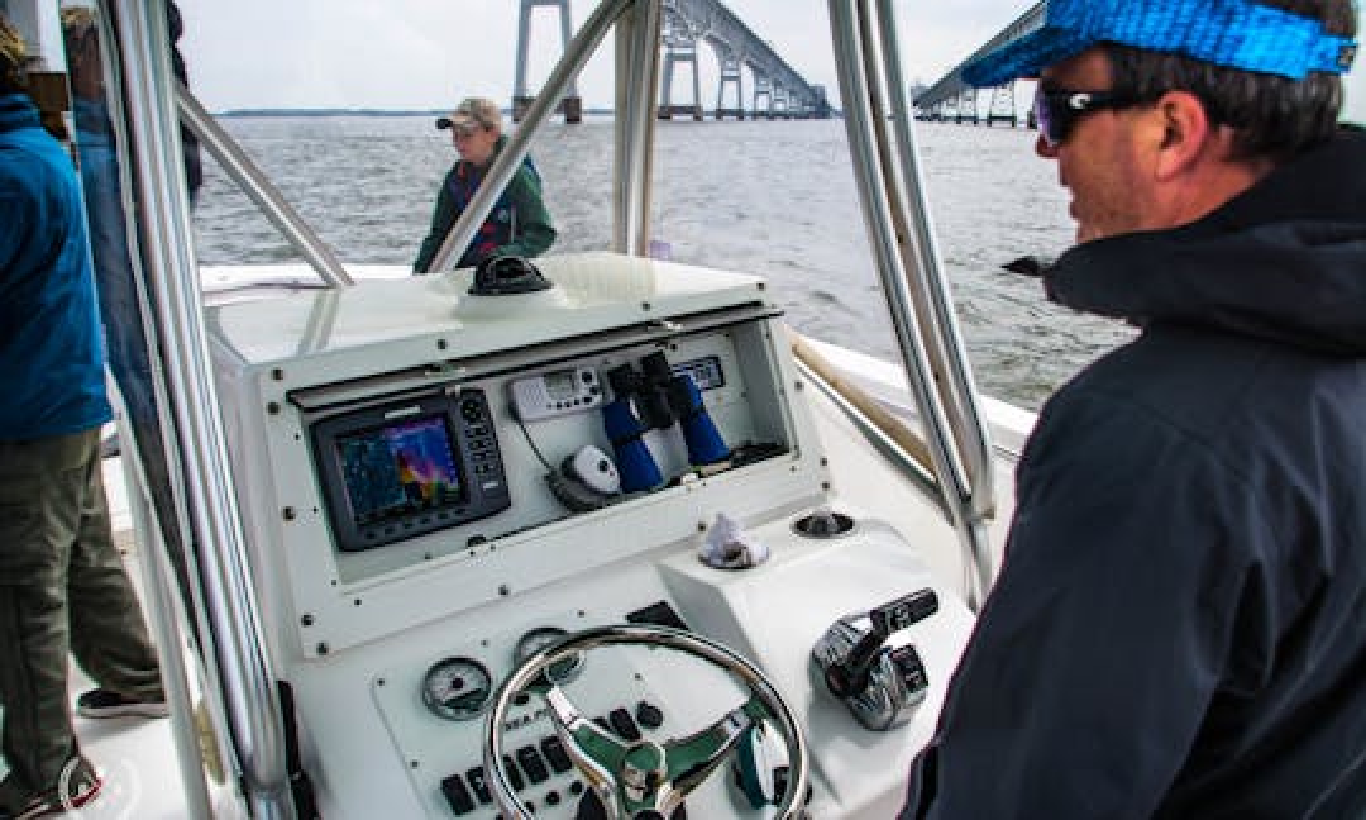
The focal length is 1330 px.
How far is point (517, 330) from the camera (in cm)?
192.8
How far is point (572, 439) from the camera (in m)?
2.04
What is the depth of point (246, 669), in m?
1.52
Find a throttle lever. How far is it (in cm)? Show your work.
Position in the image: (873, 641)
Endpoints: (830, 692), (927, 588)
Size in the image = √((927 − 830)² + (692 − 588)²) = 142 px
True size ≈ 18.4 cm
Depth = focal length × true size / size in the image = 1330 × 18.4 / 142 = 172.3 cm
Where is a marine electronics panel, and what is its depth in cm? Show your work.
Position in the image: (499, 436)
Endpoints: (236, 482), (793, 380)
Size in the image = √((793 − 236)² + (482 − 380)²) = 566 px
True size ≈ 82.7 cm
Depth = focal length × true size / size in the image = 1330 × 82.7 / 566 = 194.3 cm
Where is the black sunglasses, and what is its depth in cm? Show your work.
Position in the image: (1073, 110)
Endpoints: (1035, 120), (1137, 97)
Size in the image = √((1137 − 1035)² + (120 − 97)²) = 105 px
True size ≈ 9.9 cm
Depth = focal length × true size / size in the image = 1330 × 9.9 / 105 = 125.4 cm
